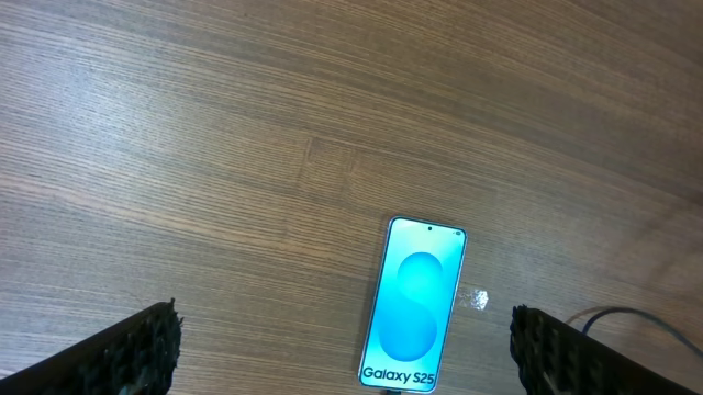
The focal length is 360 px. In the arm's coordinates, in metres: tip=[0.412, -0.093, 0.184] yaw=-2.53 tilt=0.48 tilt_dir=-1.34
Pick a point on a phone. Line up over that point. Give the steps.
Phone: pixel (425, 245)
Going straight down, the gripper lands at: (304, 235)
Gap right in the image ≈ 0.101 m
Gap up in the image ≈ -0.009 m
Image right, in the arm's axes = (cos(yaw), sin(yaw)) = (cos(-2.53), sin(-2.53)) = (-0.819, -0.574)
Image up, in the arm's axes = (-sin(yaw), cos(yaw)) = (0.574, -0.819)
Move = gap right * image right + gap up * image up = 0.101 * (-0.819, -0.574) + (-0.009) * (0.574, -0.819) = (-0.088, -0.051) m
Goal = tip + move = (0.412, -0.093) + (-0.088, -0.051) = (0.324, -0.144) m
Length of the move = sqrt((-0.088)^2 + (-0.051)^2) = 0.102 m
Lined up already (within 0.02 m)? 0.102 >= 0.02, so no
